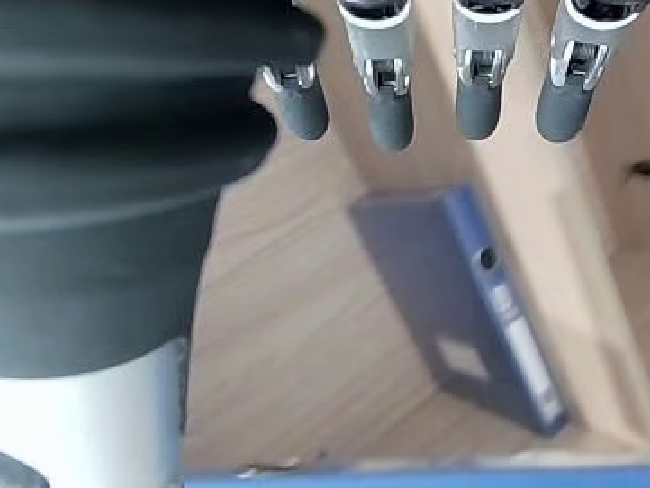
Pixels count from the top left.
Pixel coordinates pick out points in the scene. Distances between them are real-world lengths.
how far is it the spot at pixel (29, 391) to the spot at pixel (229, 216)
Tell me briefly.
Looks like 0.519m.
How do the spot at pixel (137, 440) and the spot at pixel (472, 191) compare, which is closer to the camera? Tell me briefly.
The spot at pixel (137, 440) is the nearer one.
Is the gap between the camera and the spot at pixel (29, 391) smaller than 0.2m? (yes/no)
Yes
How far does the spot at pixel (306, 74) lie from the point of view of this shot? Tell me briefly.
Roughly 0.143m from the viewpoint.
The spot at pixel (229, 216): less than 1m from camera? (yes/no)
Yes
